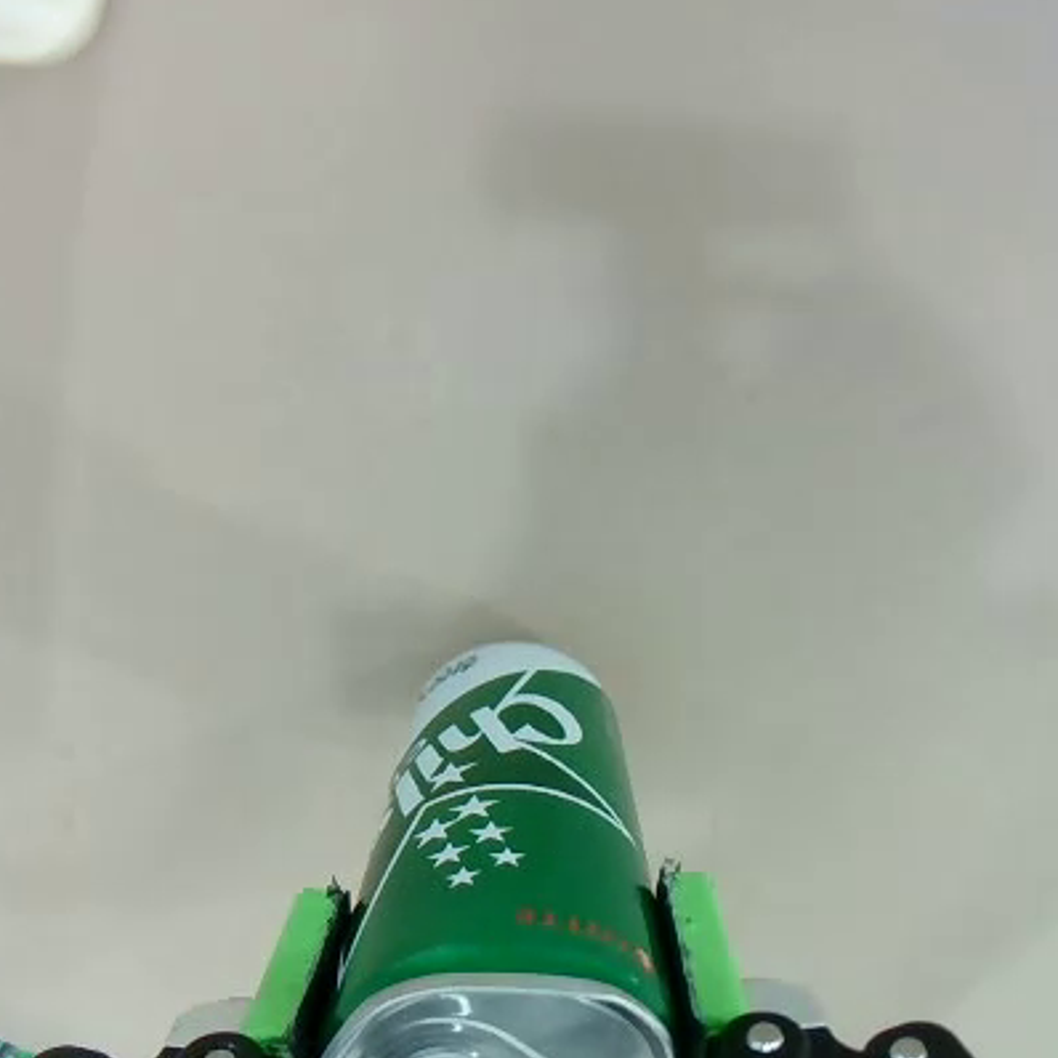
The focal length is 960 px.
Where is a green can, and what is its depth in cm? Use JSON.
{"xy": [514, 857], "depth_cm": 12.4}
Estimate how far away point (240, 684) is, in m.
0.26
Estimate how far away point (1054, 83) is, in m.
0.17
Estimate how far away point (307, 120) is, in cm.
19.7
